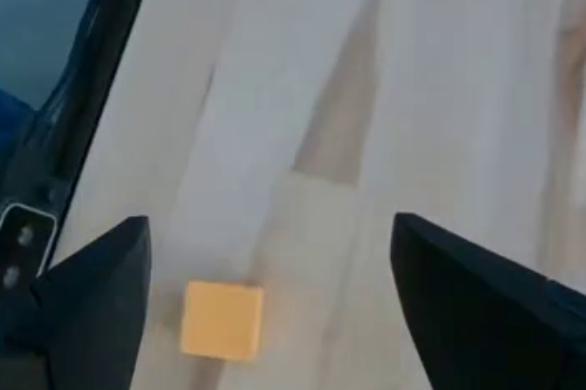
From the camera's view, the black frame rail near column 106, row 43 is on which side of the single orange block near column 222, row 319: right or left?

Left

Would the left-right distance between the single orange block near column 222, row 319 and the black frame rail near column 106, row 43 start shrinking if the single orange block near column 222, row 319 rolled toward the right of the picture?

No

